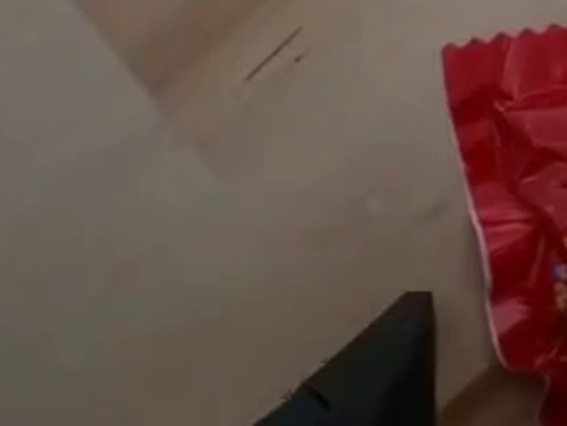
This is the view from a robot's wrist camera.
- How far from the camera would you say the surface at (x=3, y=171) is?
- 4.6 inches.
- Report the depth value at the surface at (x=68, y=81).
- 4.6 inches.
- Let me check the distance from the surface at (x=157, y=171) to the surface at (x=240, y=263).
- 0.7 inches.
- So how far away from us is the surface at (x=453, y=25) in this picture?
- 4.1 inches.
